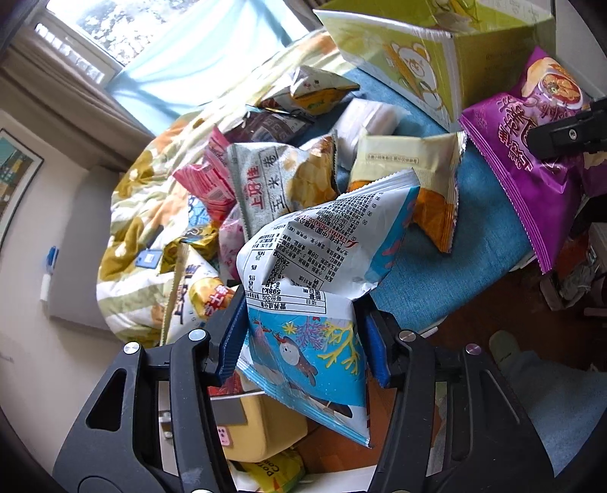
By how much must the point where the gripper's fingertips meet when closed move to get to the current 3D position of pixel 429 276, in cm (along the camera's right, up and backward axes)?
(11.6, -0.6, -6.0)

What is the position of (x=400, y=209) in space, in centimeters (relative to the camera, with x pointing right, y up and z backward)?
(3.9, 0.9, -8.9)

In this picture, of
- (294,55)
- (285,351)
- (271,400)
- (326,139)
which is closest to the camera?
(285,351)

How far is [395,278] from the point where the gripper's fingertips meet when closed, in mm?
116

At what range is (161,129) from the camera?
1.344 meters

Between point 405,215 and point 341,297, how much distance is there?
4.2cm

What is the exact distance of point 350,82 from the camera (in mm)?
299

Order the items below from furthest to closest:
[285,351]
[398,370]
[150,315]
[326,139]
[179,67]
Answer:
1. [179,67]
2. [150,315]
3. [326,139]
4. [285,351]
5. [398,370]

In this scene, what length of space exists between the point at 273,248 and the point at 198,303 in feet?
0.412

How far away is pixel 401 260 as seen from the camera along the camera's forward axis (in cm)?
20.9

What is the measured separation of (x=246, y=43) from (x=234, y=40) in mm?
83

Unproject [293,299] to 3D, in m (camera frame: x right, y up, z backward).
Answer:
(-0.004, -0.026, -0.087)

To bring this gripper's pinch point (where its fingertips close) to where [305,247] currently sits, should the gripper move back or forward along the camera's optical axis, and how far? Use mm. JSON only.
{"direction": "back", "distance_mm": 37}

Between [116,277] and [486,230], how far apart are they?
3.796 ft

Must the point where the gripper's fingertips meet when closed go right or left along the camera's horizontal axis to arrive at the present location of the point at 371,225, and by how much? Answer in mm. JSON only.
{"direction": "right", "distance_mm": 27}

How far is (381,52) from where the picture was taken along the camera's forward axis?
0.229 m

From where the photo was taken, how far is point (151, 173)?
104.8 cm

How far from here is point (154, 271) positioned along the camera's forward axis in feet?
2.478

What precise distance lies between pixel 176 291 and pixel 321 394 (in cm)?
18.1

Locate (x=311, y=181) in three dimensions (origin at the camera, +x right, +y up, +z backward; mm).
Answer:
(7, 47, -211)

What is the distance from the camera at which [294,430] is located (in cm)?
57.8

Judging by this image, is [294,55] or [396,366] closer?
[396,366]

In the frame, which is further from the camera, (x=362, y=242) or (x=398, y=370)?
(x=362, y=242)

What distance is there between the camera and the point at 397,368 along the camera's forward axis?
0.061 metres

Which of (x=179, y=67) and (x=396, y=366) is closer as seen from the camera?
(x=396, y=366)

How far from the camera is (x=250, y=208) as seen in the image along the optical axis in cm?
22.3

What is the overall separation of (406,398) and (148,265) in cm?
98.3
